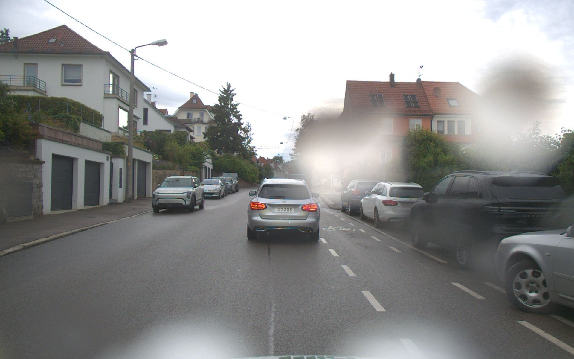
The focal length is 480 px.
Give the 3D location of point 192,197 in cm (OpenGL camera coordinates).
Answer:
(-447, -91, -2175)

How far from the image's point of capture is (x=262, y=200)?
10.8m

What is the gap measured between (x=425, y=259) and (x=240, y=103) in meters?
66.8

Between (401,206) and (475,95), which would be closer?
(401,206)

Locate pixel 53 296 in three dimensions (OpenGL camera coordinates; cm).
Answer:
(-322, -155, -653)

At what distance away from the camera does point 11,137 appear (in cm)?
1681

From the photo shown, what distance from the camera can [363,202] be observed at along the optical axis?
18504 millimetres

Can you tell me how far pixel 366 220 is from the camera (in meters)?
18.0

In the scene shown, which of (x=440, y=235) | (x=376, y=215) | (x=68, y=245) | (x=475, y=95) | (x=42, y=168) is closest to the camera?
(x=440, y=235)

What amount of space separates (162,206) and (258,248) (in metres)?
12.0

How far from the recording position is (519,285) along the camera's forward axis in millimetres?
5758

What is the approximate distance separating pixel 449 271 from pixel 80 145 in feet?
56.1

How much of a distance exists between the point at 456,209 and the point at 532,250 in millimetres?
3247

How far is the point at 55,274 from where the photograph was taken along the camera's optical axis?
318 inches

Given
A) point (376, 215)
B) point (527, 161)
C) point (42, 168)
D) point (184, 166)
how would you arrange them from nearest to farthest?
point (527, 161), point (376, 215), point (42, 168), point (184, 166)

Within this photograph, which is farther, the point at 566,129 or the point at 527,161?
the point at 527,161

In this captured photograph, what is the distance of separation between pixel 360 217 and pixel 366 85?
42069mm

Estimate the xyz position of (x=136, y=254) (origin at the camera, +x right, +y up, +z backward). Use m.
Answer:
(-3.21, -1.54, -9.97)

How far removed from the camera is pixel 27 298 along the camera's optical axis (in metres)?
6.51

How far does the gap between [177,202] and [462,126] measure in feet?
142

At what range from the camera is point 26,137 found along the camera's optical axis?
16409 millimetres

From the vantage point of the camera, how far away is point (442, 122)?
55699 mm

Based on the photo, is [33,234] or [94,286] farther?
[33,234]
